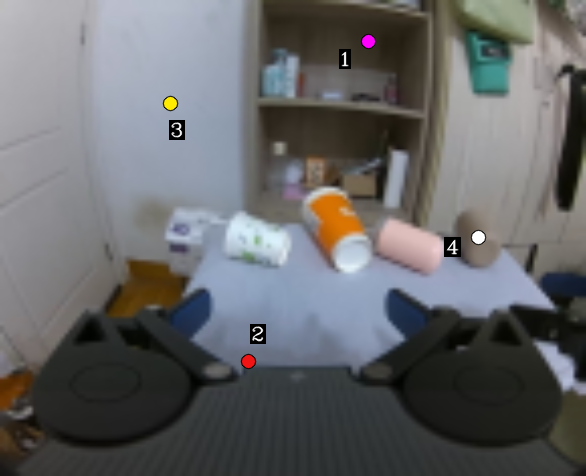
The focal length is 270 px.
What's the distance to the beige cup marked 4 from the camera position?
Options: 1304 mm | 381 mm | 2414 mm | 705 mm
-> 381 mm
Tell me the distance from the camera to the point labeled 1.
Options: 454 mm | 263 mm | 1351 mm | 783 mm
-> 783 mm
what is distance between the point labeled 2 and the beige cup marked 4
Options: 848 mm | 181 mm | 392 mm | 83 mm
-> 392 mm
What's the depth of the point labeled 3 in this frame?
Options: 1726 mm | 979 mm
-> 979 mm
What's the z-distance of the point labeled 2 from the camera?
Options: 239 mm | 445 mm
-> 239 mm
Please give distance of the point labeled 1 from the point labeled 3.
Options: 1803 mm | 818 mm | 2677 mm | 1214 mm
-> 818 mm
